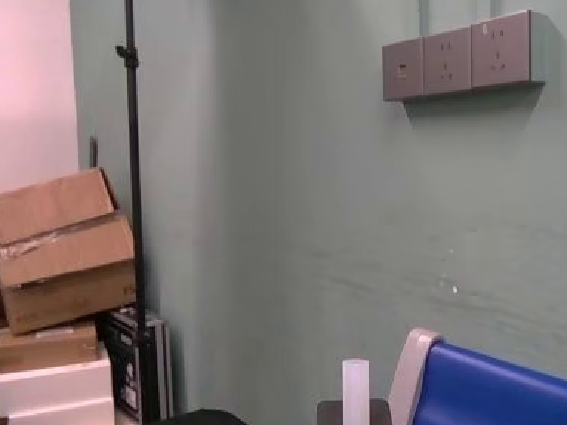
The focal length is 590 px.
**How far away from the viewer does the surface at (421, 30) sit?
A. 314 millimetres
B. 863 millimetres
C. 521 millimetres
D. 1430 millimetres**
B.

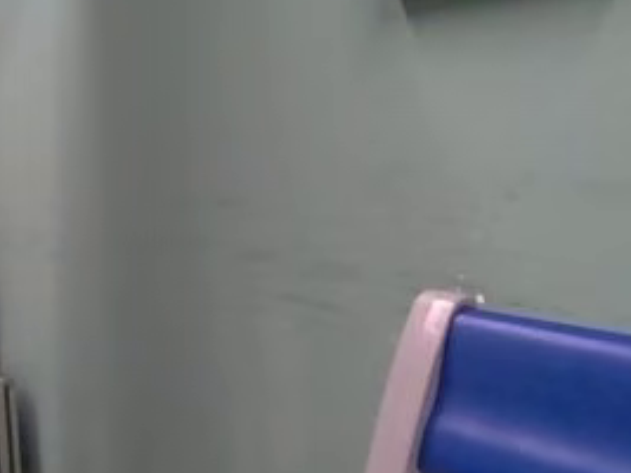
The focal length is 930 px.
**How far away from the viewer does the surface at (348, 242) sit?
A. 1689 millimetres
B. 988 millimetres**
B.

